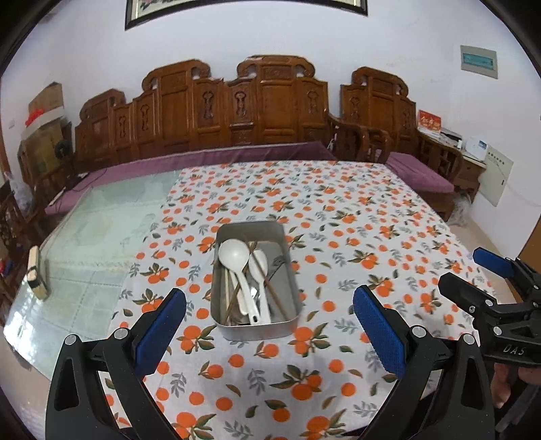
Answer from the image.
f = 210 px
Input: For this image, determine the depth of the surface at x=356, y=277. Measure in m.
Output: roughly 0.352m
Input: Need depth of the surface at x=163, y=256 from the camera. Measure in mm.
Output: roughly 392mm
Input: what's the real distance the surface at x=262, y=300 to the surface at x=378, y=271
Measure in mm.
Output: roughly 230mm
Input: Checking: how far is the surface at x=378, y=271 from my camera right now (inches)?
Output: roughly 14.1in
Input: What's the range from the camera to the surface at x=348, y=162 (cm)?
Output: roughly 78.3cm
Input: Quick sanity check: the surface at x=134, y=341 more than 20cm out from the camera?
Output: no
